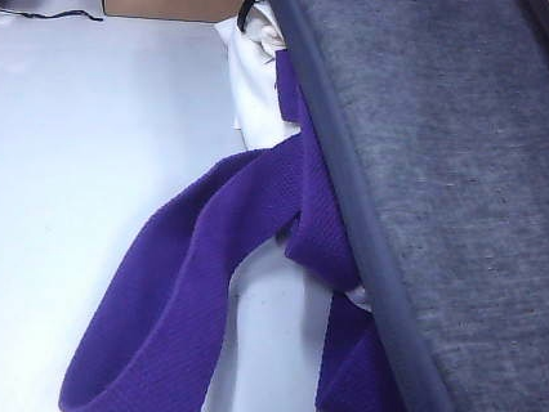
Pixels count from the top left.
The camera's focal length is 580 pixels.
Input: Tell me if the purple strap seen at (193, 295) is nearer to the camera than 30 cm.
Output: yes
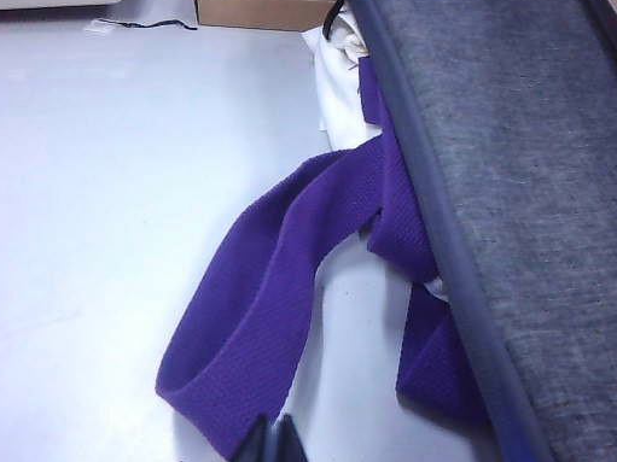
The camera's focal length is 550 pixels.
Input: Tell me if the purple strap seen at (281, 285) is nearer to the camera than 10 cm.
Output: no
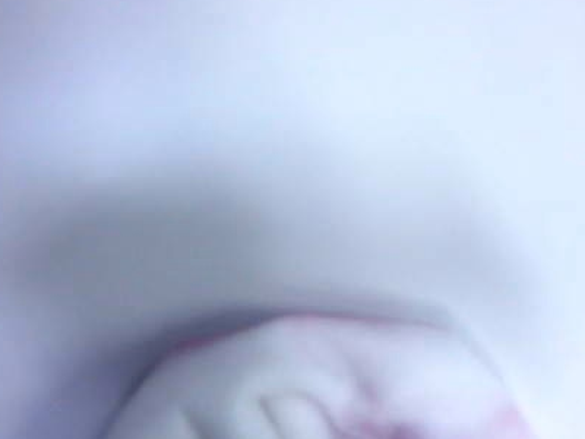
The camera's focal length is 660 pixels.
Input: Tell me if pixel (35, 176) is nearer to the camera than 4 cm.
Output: no
